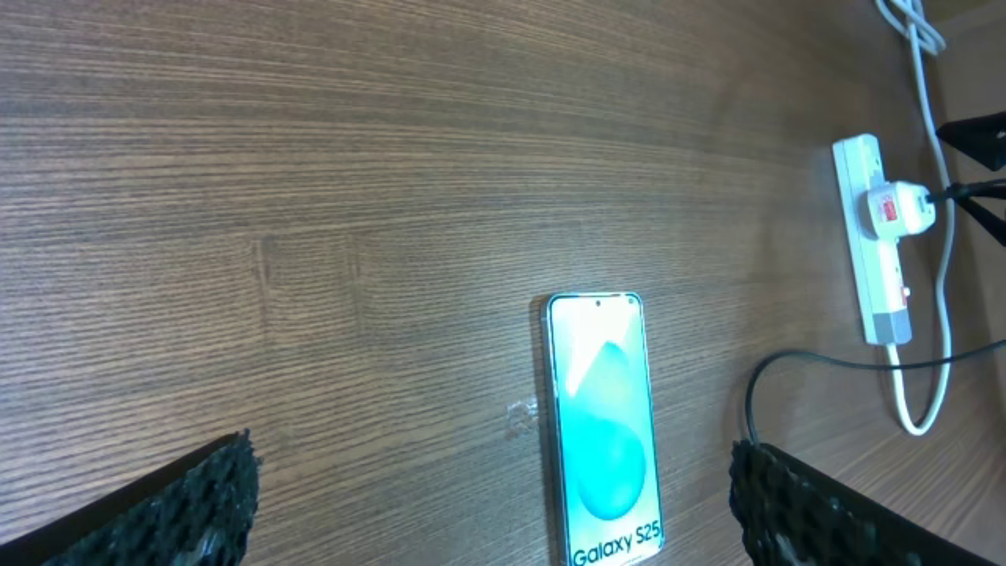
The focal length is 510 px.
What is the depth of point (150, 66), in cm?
18.4
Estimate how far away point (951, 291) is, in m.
0.635
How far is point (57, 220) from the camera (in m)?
0.163
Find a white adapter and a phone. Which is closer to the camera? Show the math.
White adapter: pixel (888, 211), depth ≈ 45.2 cm
Phone: pixel (594, 332), depth ≈ 27.6 cm
Compare the depths: 27.6 < 45.2
Answer: phone
